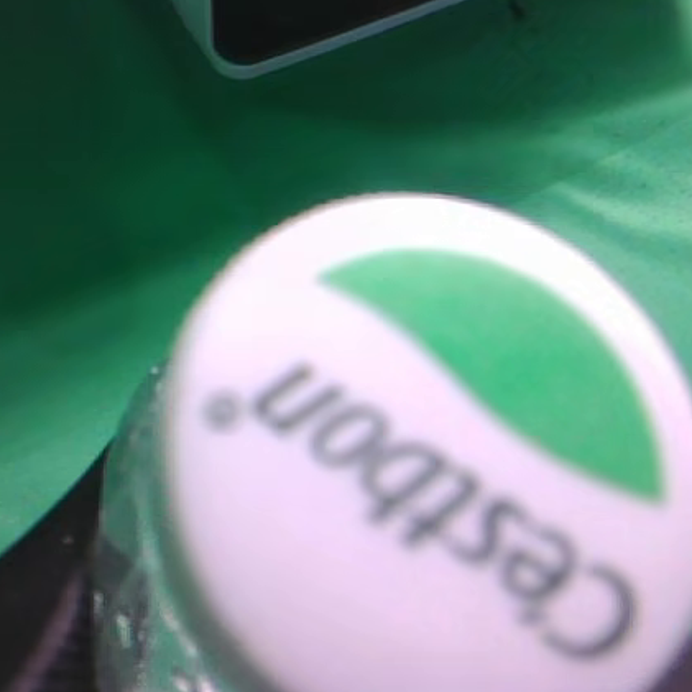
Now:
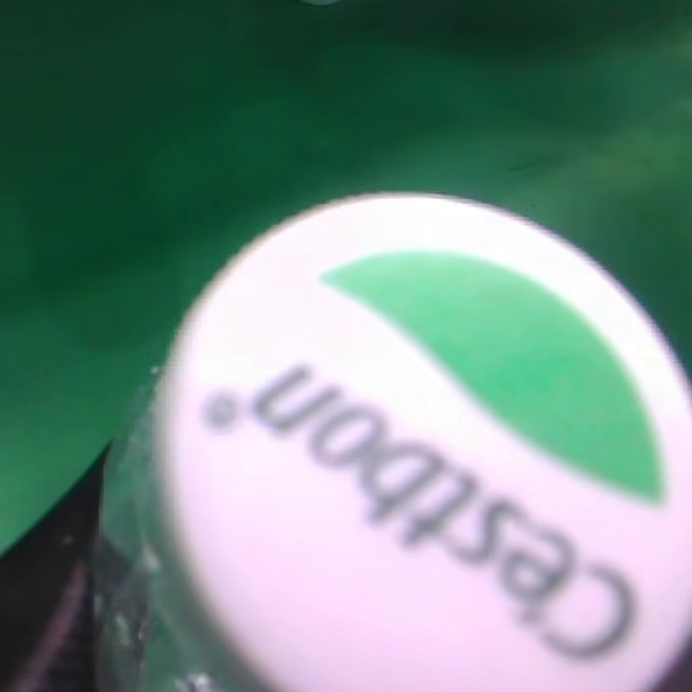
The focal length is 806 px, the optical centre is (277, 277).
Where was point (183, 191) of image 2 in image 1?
[101, 245]
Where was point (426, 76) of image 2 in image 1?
[334, 150]
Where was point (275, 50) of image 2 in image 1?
[196, 118]
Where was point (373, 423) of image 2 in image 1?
moved
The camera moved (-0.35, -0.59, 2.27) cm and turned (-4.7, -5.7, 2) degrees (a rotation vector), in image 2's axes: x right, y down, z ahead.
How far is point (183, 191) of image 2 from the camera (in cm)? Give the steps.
In image 1: (101, 245)
Lens distortion: small
Without the rotation = (101, 245) rotated by (4.7, 5.7, -2) degrees = (181, 184)
Shift in y = 184 − 191 = -7 px, too small to triangulate
Depth by eye ≈ 41.8 cm
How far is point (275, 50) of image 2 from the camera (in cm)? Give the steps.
In image 1: (196, 118)
Lens distortion: small
Without the rotation = (196, 118) rotated by (4.7, 5.7, -2) degrees = (269, 51)
Shift in x = 269 − 275 = -6 px, too small to triangulate
Depth by eye ≈ 44.6 cm
